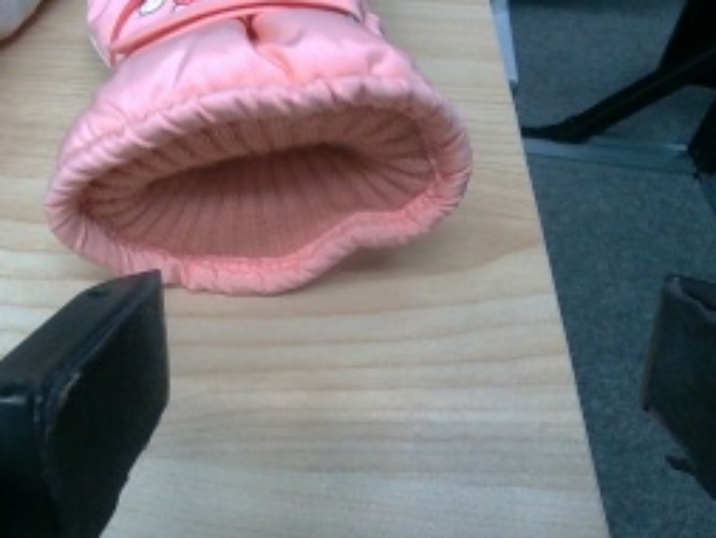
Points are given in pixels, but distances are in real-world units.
[INFO] d(the spot at [406, 109], the spot at [159, 482]): 0.094 m.
[INFO] depth order the grey floor @ [652, 225] vs the spot at [403, 202] - farther: The grey floor @ [652, 225].
[INFO] estimated depth of the spot at [406, 109]: 0.127 m.
[INFO] nearer to lens (the spot at [159, 482] / the spot at [590, 389]): The spot at [159, 482].
[INFO] distance camera to the spot at [425, 171]: 0.146 m.
